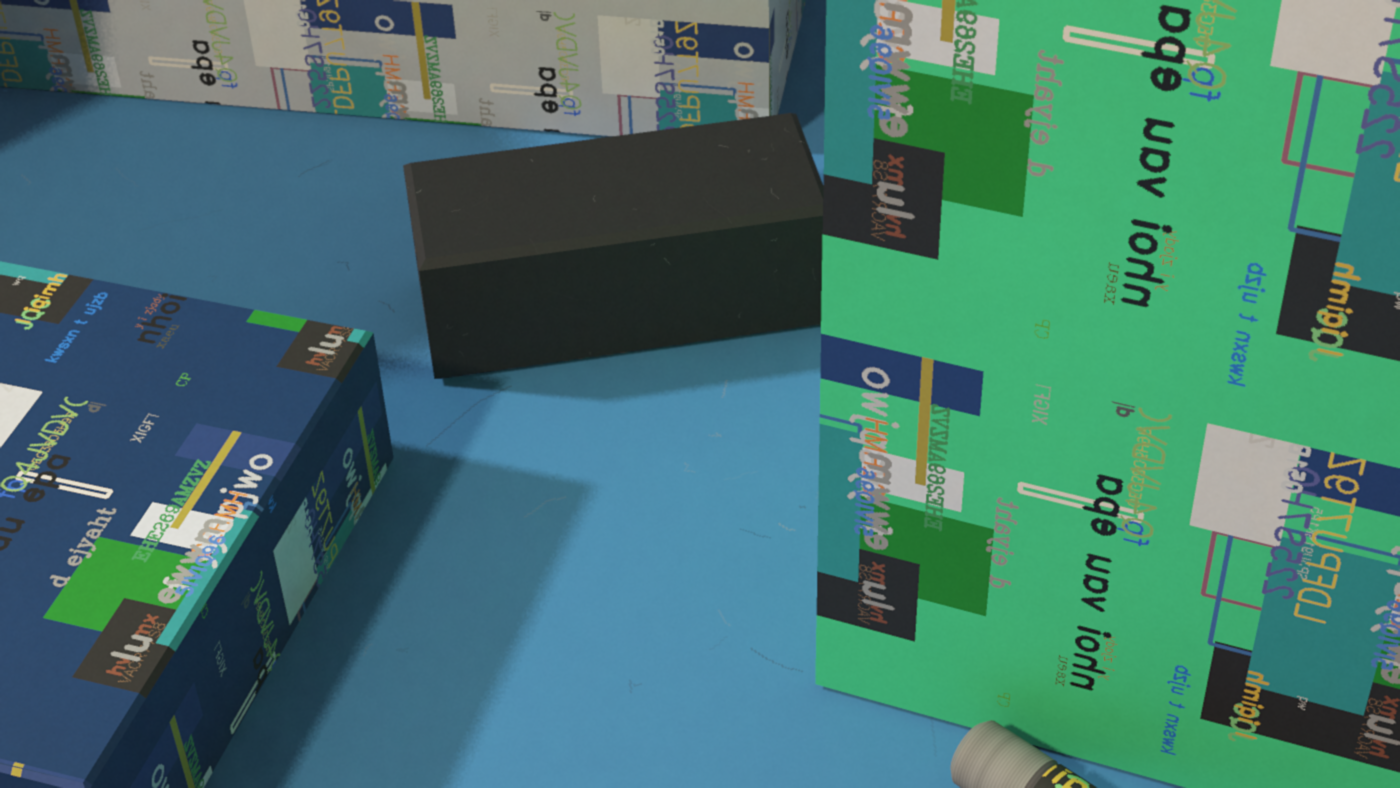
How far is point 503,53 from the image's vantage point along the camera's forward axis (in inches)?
15.75

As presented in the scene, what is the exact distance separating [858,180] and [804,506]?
0.10m

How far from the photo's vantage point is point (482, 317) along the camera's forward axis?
0.35 metres

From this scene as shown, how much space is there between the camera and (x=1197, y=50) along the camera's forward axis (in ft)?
0.74

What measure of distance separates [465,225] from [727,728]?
0.09 metres

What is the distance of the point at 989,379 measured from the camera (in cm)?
26.4

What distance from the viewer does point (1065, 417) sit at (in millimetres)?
264

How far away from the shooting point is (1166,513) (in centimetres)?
26.8

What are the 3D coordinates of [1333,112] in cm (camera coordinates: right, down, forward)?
(6.3, -2.8, 22.4)

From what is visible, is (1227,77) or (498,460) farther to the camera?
(498,460)

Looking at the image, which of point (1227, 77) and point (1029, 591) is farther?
point (1029, 591)

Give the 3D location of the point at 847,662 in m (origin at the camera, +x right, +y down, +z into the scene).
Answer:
(0.020, 0.036, 0.307)

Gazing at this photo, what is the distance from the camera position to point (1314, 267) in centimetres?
23.7

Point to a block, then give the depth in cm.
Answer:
(617,244), 34.9 cm

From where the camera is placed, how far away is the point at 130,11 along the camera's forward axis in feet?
1.34

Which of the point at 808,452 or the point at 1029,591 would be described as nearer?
the point at 1029,591

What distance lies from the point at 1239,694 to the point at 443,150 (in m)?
0.19

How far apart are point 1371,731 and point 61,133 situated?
0.26 m
